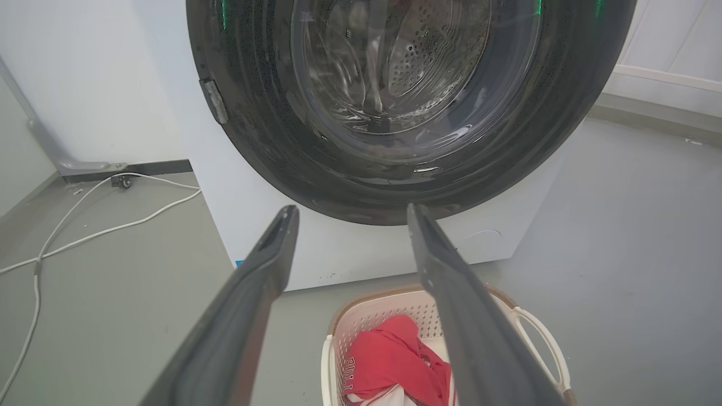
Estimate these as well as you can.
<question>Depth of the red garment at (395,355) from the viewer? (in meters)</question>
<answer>0.408 meters</answer>
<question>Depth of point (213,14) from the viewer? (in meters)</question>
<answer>0.264 meters</answer>
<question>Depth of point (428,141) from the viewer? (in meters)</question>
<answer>0.442 meters</answer>
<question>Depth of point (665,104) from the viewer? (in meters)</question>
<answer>1.359 meters</answer>
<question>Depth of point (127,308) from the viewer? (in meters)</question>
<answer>0.608 meters</answer>
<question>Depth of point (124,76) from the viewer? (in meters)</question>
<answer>0.814 meters</answer>
